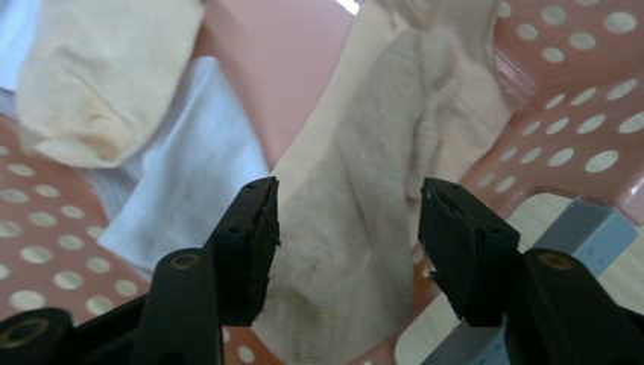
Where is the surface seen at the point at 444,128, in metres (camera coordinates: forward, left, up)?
(0.159, -0.059, 0.026)

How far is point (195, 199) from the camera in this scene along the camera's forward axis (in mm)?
148

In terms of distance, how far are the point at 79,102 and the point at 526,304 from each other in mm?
179

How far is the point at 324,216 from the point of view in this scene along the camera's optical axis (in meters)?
0.155

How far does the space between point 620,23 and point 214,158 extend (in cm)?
16.1

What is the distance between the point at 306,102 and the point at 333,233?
0.218 feet

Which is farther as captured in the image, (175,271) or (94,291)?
(94,291)

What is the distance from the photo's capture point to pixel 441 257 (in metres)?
0.087

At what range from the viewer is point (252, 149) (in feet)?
0.528

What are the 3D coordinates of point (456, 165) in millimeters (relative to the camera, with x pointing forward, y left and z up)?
(163, -67, 8)

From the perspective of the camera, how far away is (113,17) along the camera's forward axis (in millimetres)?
146

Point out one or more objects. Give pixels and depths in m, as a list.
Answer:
- beige sock [380,175]: 0.130 m

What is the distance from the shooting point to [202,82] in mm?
144

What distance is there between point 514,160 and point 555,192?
0.033 metres

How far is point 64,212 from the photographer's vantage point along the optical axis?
14.9cm

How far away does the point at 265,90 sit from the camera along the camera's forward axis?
167 millimetres

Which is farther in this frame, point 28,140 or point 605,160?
point 28,140

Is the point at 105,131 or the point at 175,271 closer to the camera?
the point at 175,271
